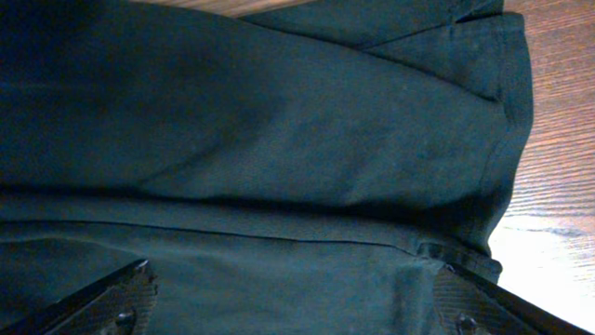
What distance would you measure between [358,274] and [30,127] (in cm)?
25.4

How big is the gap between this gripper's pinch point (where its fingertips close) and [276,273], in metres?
0.125

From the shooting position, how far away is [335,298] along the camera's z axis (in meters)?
0.213

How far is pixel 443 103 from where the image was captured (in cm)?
19.4

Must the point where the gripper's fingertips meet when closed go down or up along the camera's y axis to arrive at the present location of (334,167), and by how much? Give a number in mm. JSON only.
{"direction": "up", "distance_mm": 34}

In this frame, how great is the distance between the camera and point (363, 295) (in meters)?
0.211

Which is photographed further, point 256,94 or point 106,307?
point 256,94

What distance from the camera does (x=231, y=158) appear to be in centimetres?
20.7

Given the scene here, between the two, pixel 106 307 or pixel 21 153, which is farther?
pixel 21 153

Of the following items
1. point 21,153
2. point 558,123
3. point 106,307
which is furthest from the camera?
point 21,153

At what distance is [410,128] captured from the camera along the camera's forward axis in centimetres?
19.7

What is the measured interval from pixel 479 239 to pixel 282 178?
138mm

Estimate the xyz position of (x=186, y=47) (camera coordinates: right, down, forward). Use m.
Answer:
(-0.072, -0.079, 0.200)

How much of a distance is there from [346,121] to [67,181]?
0.202m

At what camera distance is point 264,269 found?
0.696 ft

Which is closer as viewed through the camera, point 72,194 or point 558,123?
point 558,123

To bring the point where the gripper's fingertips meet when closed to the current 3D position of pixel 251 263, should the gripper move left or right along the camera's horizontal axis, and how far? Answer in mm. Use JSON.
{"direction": "left", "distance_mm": 30}

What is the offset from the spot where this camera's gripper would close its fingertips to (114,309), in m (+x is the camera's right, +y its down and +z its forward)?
(-0.045, 0.001, -0.020)

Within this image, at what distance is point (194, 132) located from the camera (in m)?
0.206

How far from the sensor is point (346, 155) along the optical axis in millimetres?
202

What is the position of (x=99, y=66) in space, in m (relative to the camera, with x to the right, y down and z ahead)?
(-0.133, -0.068, 0.205)

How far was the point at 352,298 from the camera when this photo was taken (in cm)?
21.2

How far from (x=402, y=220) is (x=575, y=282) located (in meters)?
0.125

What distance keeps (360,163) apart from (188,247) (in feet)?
0.433

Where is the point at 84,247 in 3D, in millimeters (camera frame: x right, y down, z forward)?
(-155, 59, 219)

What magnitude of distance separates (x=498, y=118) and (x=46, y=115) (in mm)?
307

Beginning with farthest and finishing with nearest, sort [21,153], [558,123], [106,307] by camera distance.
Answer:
1. [21,153]
2. [558,123]
3. [106,307]
